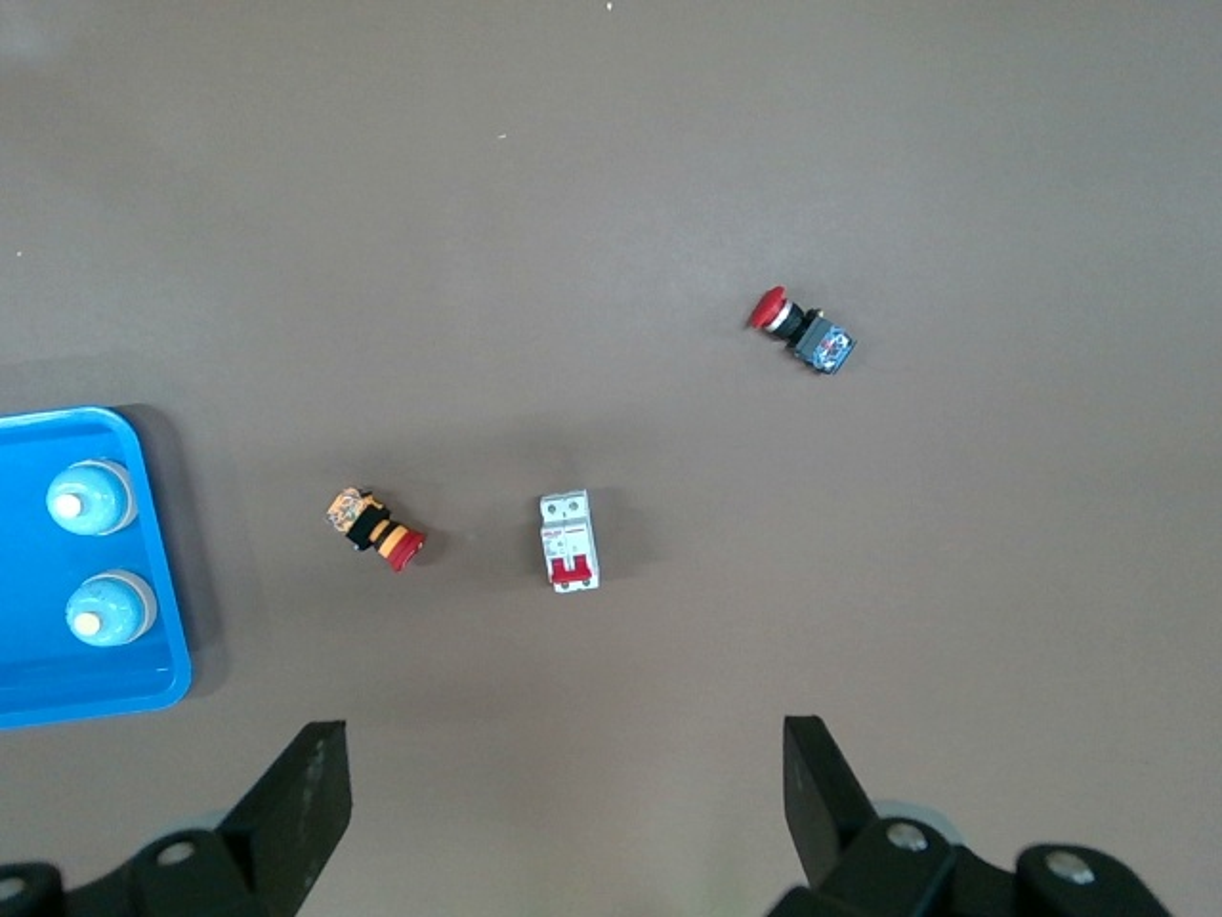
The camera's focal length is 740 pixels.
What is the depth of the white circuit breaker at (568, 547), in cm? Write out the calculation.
Real size ≈ 7.7 cm
Opposite edges: (561, 493), (575, 589)
Apparent size = √((575 − 561)² + (589 − 493)²) = 97 px
Distance from the camera = focal length × real size / apparent size = 740 × 7.7 / 97 = 58.7 cm
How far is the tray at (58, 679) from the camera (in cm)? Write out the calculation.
Real size ≈ 26.6 cm
Opposite edges: (95, 407), (95, 715)
Apparent size = 715 − 407 = 308 px
Distance from the camera = focal length × real size / apparent size = 740 × 26.6 / 308 = 63.9 cm
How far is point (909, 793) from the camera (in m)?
0.675
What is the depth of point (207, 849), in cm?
10.4
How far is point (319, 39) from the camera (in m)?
0.569
